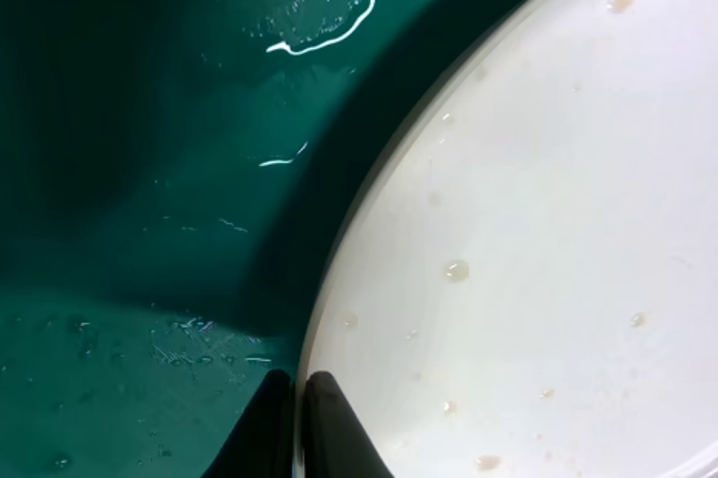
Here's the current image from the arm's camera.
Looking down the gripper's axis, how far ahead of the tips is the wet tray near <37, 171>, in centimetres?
Estimated 0.9 centimetres.
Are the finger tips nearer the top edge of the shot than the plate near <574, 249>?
No.
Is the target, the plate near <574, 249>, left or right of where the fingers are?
I'm going with right.
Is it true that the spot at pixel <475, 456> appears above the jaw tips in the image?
No.
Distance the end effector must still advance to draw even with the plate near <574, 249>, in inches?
1.0 inches in the pointing direction.
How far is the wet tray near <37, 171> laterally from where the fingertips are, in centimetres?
My estimate is 4.4 centimetres left.
